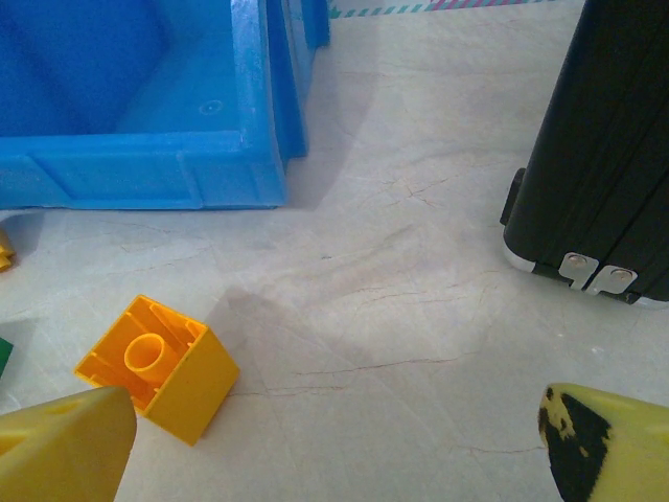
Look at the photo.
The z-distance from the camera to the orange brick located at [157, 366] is 13 centimetres.
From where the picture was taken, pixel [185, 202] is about 19 centimetres away.
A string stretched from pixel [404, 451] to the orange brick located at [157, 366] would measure 9 centimetres.
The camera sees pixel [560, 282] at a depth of 18 centimetres.
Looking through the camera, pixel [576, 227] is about 14 centimetres away.
